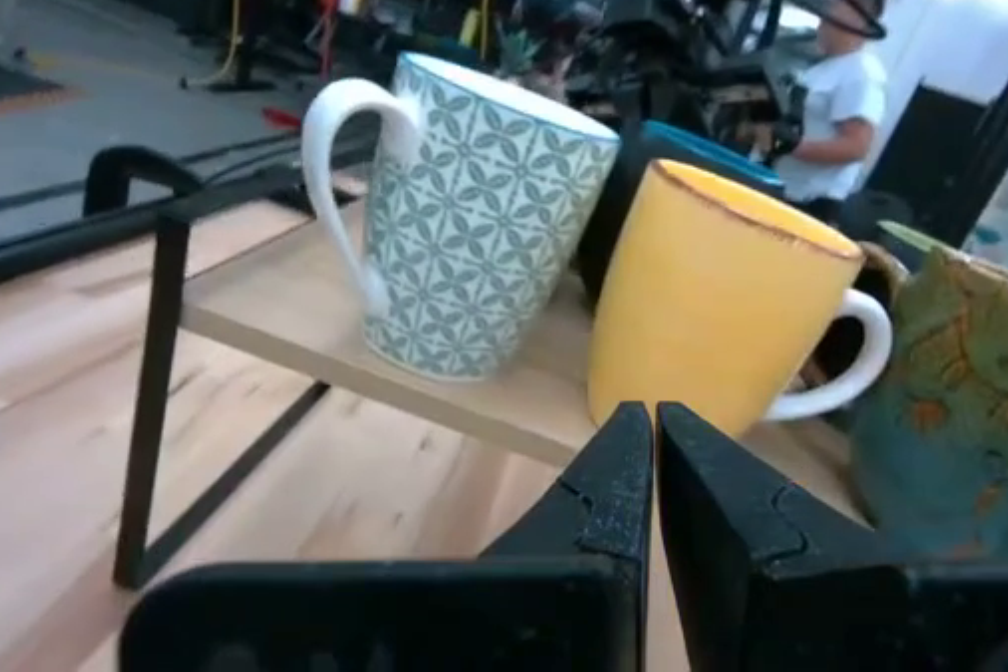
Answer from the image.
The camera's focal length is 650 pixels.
Input: What's the z-distance of the patterned white mug @ [481, 214] from the camera?
Output: ~23 cm.
Input: Estimate the distance from the camera to the green mug @ [1005, 403].
Output: ~23 cm.
Input: Does the patterned white mug @ [481, 214] stretch wider than 5.7 cm? (Y/N)
Output: Y.
Input: depth of the low wooden shelf @ [379, 367]
Output: ~26 cm.
Input: distance the orange mug @ [718, 304] and the low wooden shelf @ [379, 367]
Output: ~14 cm.
